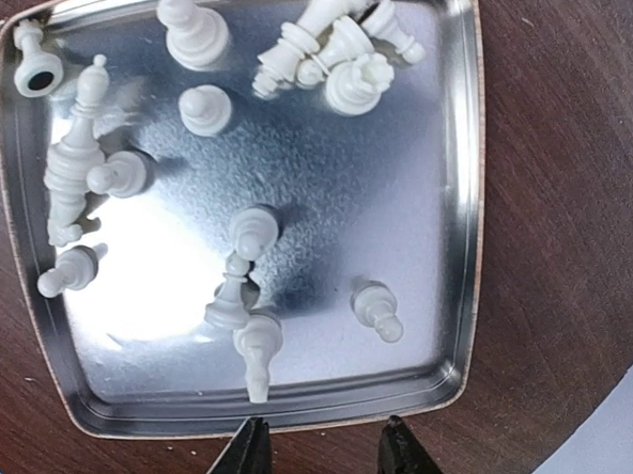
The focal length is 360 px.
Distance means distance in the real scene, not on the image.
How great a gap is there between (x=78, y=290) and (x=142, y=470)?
0.10 m

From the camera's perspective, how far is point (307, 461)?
15.3 centimetres

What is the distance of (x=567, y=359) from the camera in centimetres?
16.0

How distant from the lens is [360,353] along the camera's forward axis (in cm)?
13.8

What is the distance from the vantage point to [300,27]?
0.10m

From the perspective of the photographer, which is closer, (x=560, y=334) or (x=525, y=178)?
(x=525, y=178)

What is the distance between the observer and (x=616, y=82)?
123 mm

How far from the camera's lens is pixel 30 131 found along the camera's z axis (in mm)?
99

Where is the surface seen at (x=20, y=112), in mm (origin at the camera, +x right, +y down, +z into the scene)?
(-108, -46, 97)

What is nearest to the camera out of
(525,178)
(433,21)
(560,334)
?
(433,21)

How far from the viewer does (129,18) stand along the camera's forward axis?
0.10 meters

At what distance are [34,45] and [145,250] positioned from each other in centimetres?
8.6

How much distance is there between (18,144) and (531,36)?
203mm

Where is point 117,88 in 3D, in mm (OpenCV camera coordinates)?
(-66, -50, 101)

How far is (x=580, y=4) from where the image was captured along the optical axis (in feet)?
0.37

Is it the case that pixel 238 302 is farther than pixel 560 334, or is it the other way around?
pixel 560 334

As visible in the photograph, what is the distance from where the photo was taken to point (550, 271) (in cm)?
14.2

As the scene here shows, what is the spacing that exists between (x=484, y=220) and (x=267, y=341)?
0.09 m

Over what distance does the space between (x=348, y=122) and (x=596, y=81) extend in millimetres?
124

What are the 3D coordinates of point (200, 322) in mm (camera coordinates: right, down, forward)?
(-43, 32, 126)

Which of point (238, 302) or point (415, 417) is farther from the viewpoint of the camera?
point (415, 417)

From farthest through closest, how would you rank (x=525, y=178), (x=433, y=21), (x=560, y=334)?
(x=560, y=334), (x=525, y=178), (x=433, y=21)

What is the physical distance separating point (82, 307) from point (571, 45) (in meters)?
0.23
